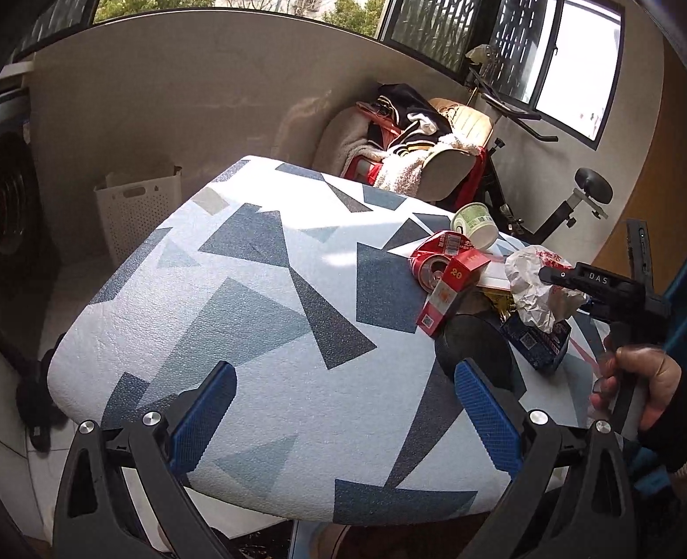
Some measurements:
less depth (pixel (504, 94) vs pixel (279, 255)): pixel (279, 255)
less depth (pixel (257, 59) vs pixel (486, 150)): pixel (257, 59)
less depth (pixel (492, 168) vs pixel (366, 395)): pixel (366, 395)
pixel (494, 440) depth value: 71 millimetres
